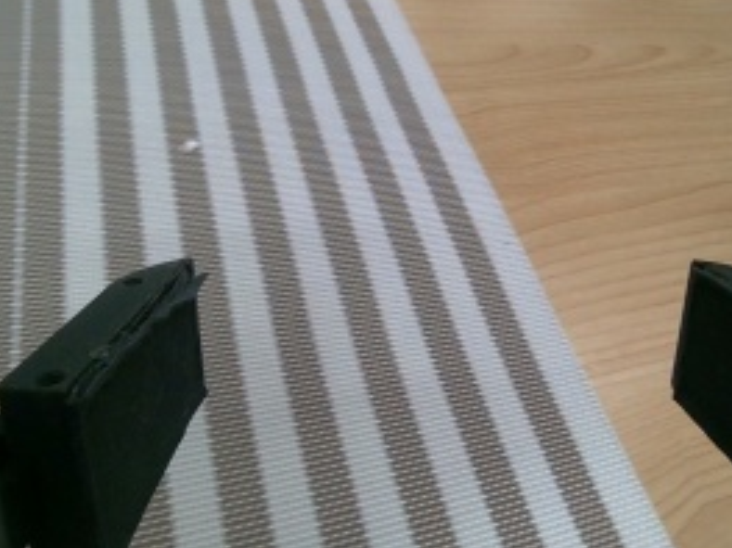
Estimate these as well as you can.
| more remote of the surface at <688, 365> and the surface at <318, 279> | the surface at <318, 279> |
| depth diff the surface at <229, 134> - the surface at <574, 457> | 0.05 meters |
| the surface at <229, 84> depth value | 0.24 meters |
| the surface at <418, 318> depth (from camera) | 0.19 meters |
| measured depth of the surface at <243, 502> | 0.15 meters |
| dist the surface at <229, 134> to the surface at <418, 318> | 0.10 meters |
